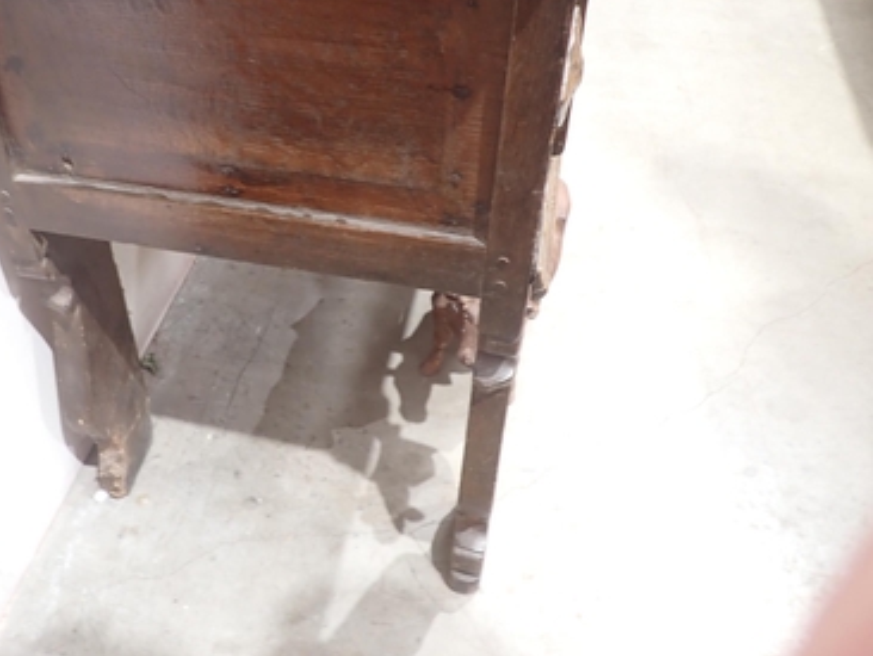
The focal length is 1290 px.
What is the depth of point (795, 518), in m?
1.317
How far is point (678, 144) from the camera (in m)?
1.795
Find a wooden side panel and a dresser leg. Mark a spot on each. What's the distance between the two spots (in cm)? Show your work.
Wooden side panel: at (244, 34), depth ≈ 94.4 cm
Dresser leg: at (96, 361), depth ≈ 126.9 cm
Difference in the image plane ≈ 30.7 cm
Depth difference = 126.9 - 94.4 = 32.5 cm
Distance = sqrt(difference in the image plane^2 + depth difference^2) = sqrt(30.7^2 + 32.5^2) = 44.7 cm
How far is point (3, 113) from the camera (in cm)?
106.0
